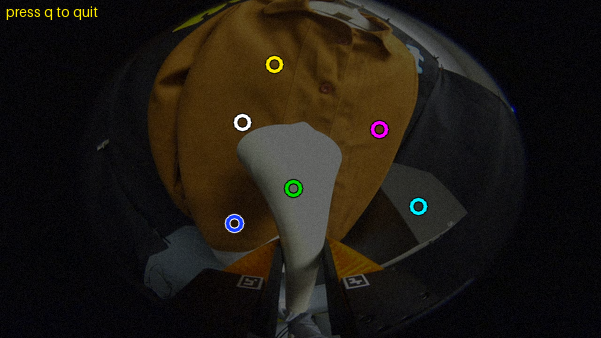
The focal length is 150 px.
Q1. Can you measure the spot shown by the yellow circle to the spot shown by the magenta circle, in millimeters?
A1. 184

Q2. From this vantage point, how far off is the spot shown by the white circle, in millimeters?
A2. 154

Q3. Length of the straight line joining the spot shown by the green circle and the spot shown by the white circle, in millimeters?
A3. 105

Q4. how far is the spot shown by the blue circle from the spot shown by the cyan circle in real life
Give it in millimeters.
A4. 366

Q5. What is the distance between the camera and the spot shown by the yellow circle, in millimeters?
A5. 123

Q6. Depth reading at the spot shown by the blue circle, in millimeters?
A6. 221

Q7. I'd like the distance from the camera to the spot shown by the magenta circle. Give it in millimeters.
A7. 211

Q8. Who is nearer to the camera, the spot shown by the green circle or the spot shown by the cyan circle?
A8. spot shown by the green circle

